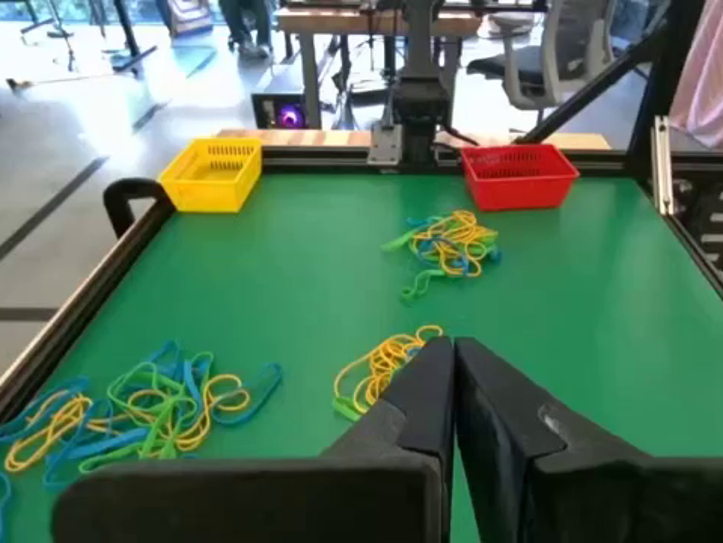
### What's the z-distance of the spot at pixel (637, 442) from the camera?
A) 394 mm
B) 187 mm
A

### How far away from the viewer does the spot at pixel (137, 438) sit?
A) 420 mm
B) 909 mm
A

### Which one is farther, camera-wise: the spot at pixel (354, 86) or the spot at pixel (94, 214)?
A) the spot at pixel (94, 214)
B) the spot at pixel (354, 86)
B

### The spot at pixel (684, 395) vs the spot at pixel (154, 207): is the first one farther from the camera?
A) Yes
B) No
B

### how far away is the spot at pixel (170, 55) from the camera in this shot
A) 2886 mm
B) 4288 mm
B

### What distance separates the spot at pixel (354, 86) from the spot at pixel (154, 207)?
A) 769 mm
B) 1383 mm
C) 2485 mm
C

